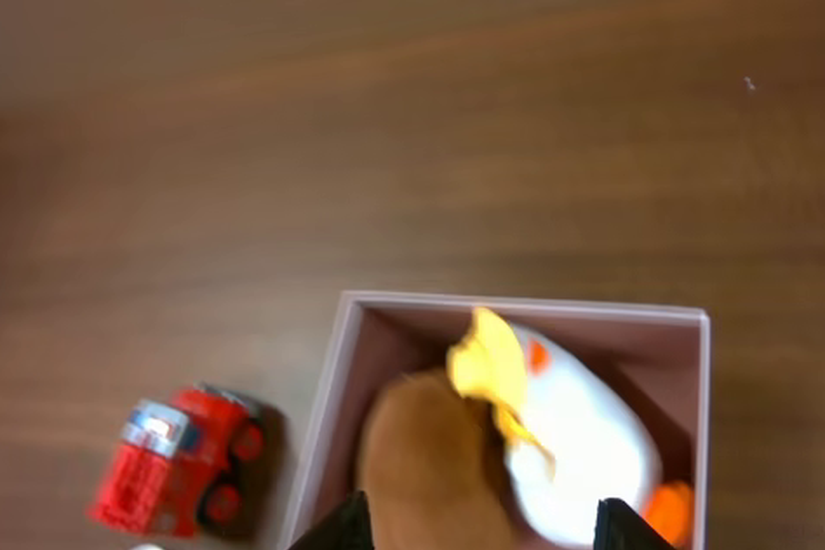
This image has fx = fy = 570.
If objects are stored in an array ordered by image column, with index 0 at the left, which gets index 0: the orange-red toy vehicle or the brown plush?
the orange-red toy vehicle
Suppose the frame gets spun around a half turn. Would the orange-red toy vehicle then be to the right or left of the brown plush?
right
